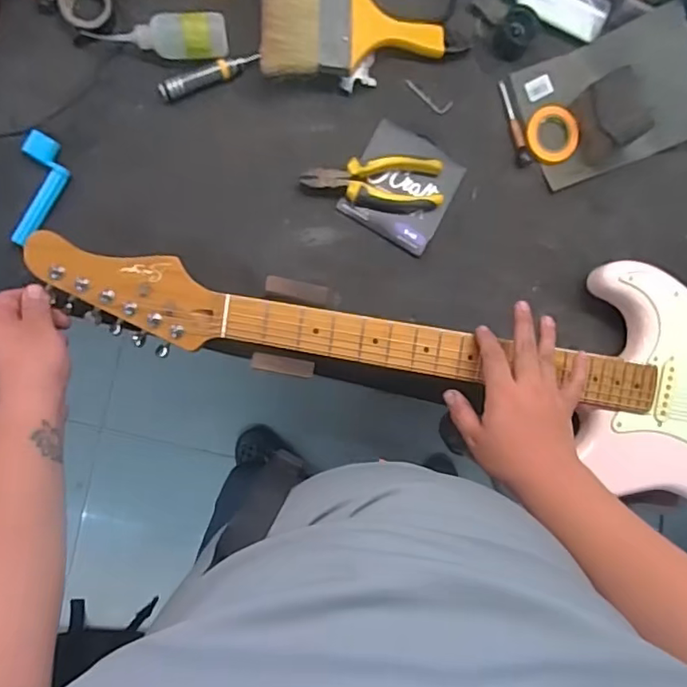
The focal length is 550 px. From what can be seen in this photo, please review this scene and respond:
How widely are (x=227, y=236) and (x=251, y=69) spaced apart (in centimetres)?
17.1

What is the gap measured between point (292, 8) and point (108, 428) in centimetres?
101.5

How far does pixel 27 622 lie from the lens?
0.375 meters

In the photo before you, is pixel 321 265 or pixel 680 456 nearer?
pixel 321 265

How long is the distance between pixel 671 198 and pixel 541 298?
207 mm

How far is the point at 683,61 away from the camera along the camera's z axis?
2.186ft

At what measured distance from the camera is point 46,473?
437 mm

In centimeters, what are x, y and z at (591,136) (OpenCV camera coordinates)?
(28.9, -22.8, 66.8)

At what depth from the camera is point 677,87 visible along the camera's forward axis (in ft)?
2.198

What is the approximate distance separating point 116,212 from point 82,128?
91mm

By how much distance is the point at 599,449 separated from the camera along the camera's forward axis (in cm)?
90.1

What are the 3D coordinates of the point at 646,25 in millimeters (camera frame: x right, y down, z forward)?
(338, -340, 658)

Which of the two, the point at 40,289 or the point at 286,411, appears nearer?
the point at 40,289

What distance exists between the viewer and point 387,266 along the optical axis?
64.6 centimetres

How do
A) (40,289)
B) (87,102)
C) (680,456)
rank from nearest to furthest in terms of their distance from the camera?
1. (40,289)
2. (87,102)
3. (680,456)

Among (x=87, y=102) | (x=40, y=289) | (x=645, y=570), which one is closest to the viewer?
(x=645, y=570)

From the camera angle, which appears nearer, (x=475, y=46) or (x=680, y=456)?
(x=475, y=46)

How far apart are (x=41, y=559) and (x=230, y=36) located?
1.812 ft

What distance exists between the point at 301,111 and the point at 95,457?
3.284 ft

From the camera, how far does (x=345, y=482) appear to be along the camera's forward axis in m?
0.384

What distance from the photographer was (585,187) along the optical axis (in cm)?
67.5

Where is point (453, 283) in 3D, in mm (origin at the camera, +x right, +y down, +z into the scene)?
(130, -61, 651)

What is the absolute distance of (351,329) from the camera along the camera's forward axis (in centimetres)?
56.6
